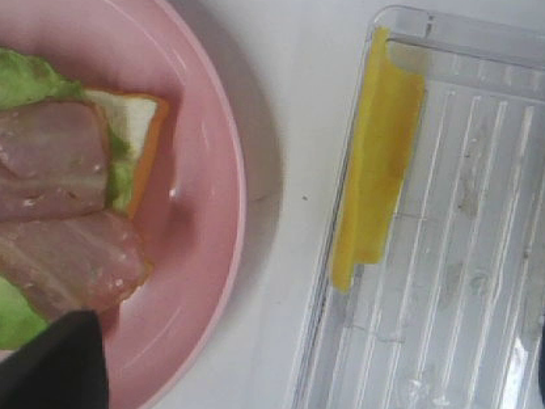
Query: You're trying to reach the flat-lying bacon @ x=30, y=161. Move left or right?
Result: left
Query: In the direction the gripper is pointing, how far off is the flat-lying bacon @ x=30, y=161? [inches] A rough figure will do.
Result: 5
